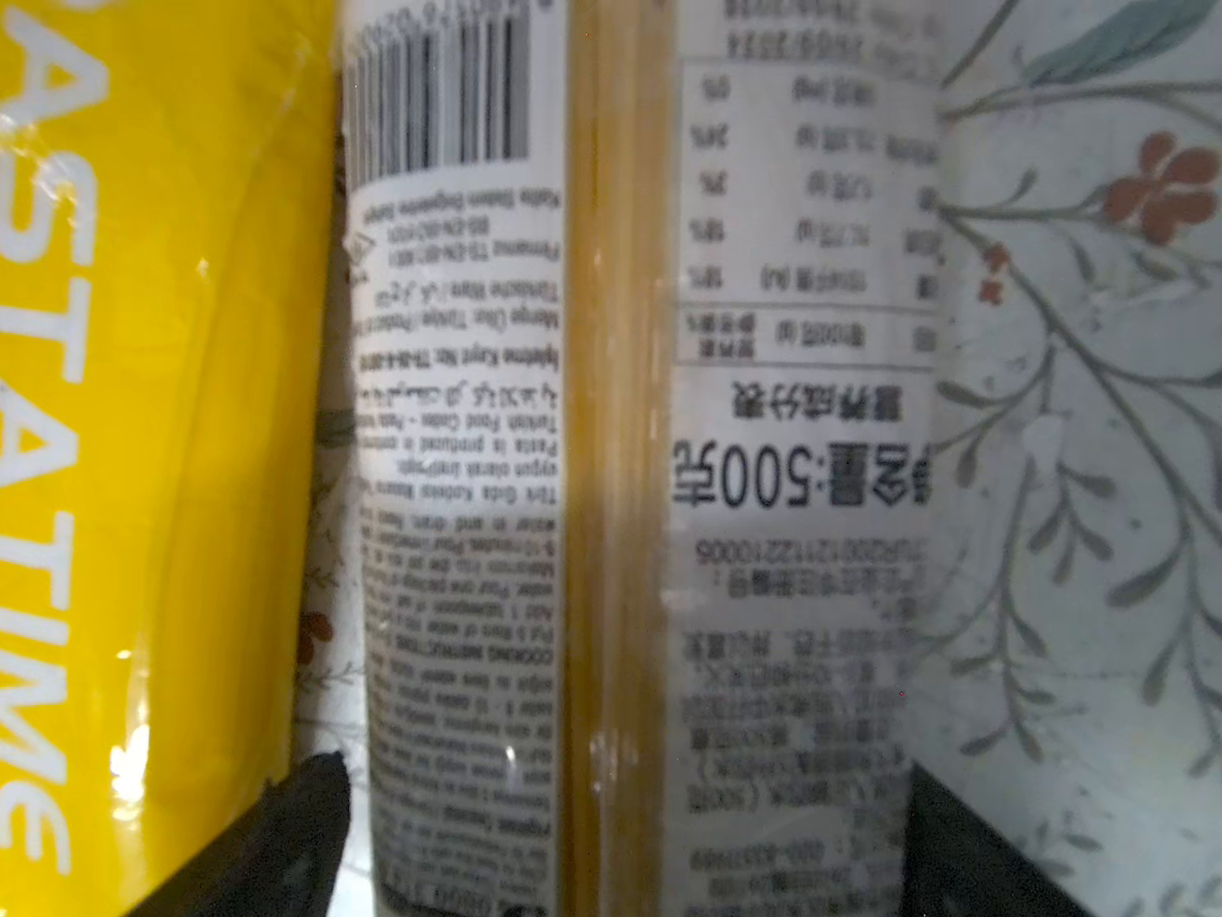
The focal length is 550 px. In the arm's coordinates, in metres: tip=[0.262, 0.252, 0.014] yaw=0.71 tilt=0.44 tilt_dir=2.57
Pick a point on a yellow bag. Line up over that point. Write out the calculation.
Yellow bag: pixel (71, 423)
Where the gripper would land: (603, 786)
Gap right in the image ≈ -0.070 m
Gap up in the image ≈ 0.057 m
Image right, in the arm's axes = (cos(yaw), sin(yaw)) = (cos(0.71), sin(0.71)) = (0.758, 0.652)
Image up, in the arm's axes = (-sin(yaw), cos(yaw)) = (-0.652, 0.758)
Move = gap right × image right + gap up × image up = -0.070 × (0.758, 0.652) + 0.057 × (-0.652, 0.758) = (-0.090, -0.002) m
New position = tip + move = (0.262, 0.252) + (-0.090, -0.002) = (0.172, 0.250) m
Length of the move = √((-0.090)² + (-0.002)²) = 0.090 m
Lined up before moving (within 0.02 m)? 0.090 ≥ 0.02, so no
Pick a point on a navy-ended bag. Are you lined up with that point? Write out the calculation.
Navy-ended bag: pixel (619, 423)
Where the gripper would land: (603, 786)
Gap right in the image ≈ 0.005 m
Gap up in the image ≈ 0.058 m
Image right, in the arm's axes = (cos(yaw), sin(yaw)) = (cos(0.71), sin(0.71)) = (0.758, 0.652)
Image up, in the arm's axes = (-sin(yaw), cos(yaw)) = (-0.652, 0.758)
Move = gap right × image right + gap up × image up = 0.005 × (0.758, 0.652) + 0.058 × (-0.652, 0.758) = (-0.034, 0.047) m
New position = tip + move = (0.262, 0.252) + (-0.034, 0.047) = (0.228, 0.299) m
Length of the move = √((-0.034)² + 0.047²) = 0.058 m
Lined up (within 0.02 m)? 0.058 ≥ 0.02, so no
